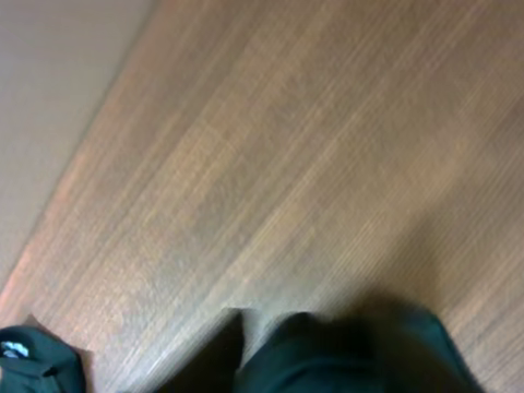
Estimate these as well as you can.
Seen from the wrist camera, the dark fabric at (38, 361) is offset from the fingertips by 10.7 in to the left.
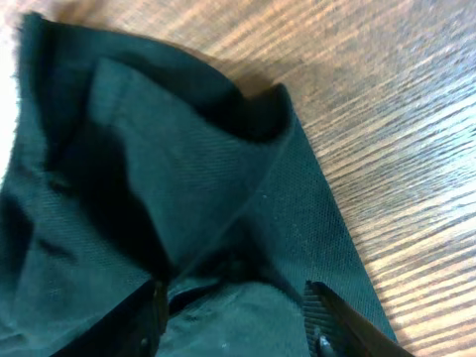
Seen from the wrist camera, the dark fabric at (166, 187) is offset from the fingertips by 0.9 in to the left.
